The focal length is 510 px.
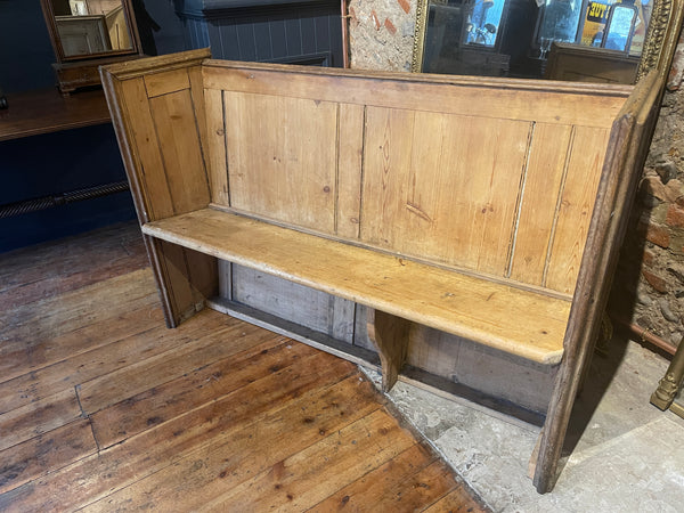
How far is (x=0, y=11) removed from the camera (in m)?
2.37

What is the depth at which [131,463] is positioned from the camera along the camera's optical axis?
156 cm

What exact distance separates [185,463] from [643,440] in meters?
1.42

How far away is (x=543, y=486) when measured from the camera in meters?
1.42

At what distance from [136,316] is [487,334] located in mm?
1588

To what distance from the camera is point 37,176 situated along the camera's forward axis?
272 cm

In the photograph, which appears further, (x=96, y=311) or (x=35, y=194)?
(x=35, y=194)

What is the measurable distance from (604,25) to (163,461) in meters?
1.91

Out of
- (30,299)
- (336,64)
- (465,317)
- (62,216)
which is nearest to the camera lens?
(465,317)

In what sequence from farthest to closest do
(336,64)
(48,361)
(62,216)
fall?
(336,64) → (62,216) → (48,361)

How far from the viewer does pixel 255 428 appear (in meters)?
1.67

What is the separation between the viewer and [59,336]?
6.90ft

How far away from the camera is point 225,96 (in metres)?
1.85

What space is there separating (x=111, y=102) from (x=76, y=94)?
3.38 feet

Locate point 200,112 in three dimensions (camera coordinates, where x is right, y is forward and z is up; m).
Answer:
(-0.53, 1.91, 0.54)

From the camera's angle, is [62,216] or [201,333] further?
[62,216]

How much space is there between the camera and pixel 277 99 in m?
1.73

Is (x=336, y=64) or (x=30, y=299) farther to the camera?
(x=336, y=64)

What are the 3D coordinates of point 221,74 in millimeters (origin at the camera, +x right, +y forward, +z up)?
(-431, 1827, 651)

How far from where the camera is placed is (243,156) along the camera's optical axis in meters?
1.90

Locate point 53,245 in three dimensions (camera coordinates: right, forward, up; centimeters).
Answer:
(-161, 283, 6)

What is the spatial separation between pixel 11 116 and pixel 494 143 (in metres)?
2.02

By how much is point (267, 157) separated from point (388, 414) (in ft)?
3.25
